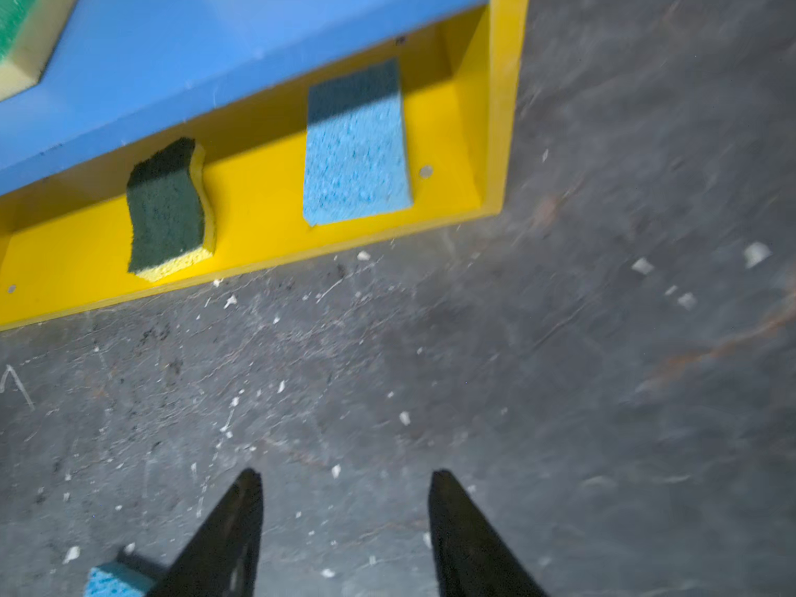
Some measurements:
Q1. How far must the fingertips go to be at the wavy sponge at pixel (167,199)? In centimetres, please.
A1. approx. 26.8 cm

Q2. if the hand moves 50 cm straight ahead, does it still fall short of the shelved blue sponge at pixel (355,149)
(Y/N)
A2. N

